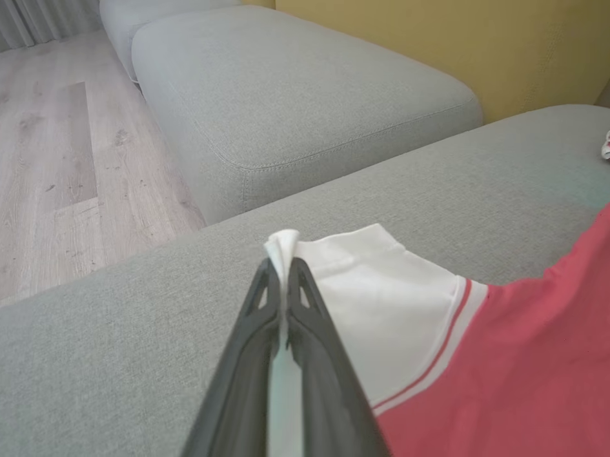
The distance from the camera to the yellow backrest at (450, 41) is 708 mm.
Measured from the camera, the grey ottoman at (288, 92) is 579 mm away.
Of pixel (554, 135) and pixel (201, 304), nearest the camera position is pixel (201, 304).
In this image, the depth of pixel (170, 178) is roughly 1014 mm.
